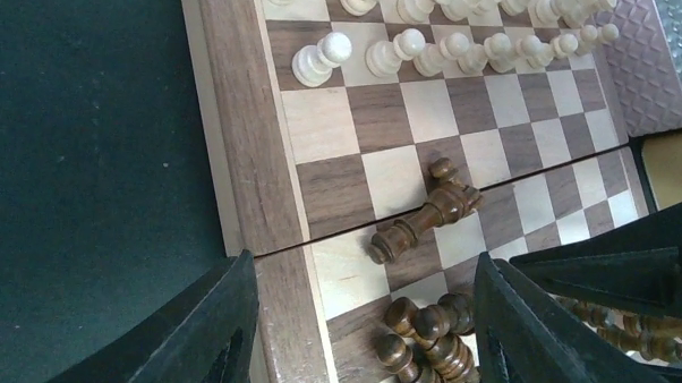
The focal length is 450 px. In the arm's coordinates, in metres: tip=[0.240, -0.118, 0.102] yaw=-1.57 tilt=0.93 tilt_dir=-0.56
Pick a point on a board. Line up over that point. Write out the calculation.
Board: pixel (331, 159)
Going straight down, the gripper lands at: (249, 274)
Gap right in the picture ≈ 0.030 m
Gap up in the picture ≈ 0.044 m
Picture right, in the arm's axes = (cos(yaw), sin(yaw)) = (cos(-1.57), sin(-1.57)) = (0.001, -1.000)
Picture up, in the arm's axes = (-sin(yaw), cos(yaw)) = (1.000, 0.001)
Move = gap right · picture right + gap up · picture up = 0.030 · (0.001, -1.000) + 0.044 · (1.000, 0.001) = (0.044, -0.030) m
Goal = tip + move = (0.240, -0.118) + (0.044, -0.030) = (0.284, -0.148) m
Length of the move = √(0.044² + (-0.030)²) = 0.053 m
Lined up already (within 0.02 m)? 0.053 ≥ 0.02, so no
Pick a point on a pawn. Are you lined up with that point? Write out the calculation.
Pawn: pixel (313, 62)
Going straight down, the gripper lands at: (249, 274)
Gap right in the picture ≈ 0.014 m
Gap up in the picture ≈ 0.077 m
Picture right, in the arm's axes = (cos(yaw), sin(yaw)) = (cos(-1.57), sin(-1.57)) = (0.001, -1.000)
Picture up, in the arm's axes = (-sin(yaw), cos(yaw)) = (1.000, 0.001)
Move = gap right · picture right + gap up · picture up = 0.014 · (0.001, -1.000) + 0.077 · (1.000, 0.001) = (0.077, -0.014) m
Goal = tip + move = (0.240, -0.118) + (0.077, -0.014) = (0.317, -0.132) m
Length of the move = √(0.077² + (-0.014)²) = 0.078 m
Lined up (within 0.02 m)? 0.078 ≥ 0.02, so no
